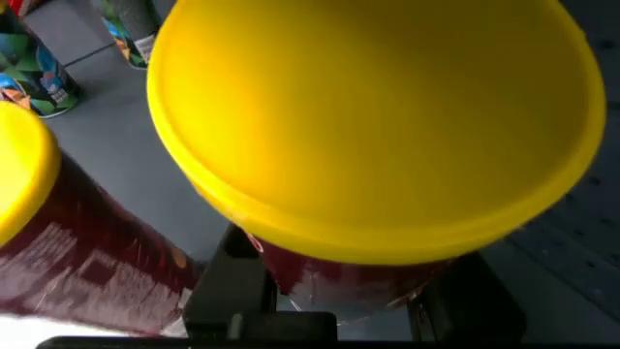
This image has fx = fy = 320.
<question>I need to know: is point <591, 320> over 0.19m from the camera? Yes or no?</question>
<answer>yes</answer>
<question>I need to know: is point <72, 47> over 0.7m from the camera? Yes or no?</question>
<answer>no</answer>
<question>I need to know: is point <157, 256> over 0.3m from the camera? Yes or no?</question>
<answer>no</answer>
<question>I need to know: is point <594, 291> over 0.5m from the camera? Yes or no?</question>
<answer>no</answer>
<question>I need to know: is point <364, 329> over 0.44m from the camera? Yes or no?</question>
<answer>no</answer>
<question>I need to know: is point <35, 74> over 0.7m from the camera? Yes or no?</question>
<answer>no</answer>
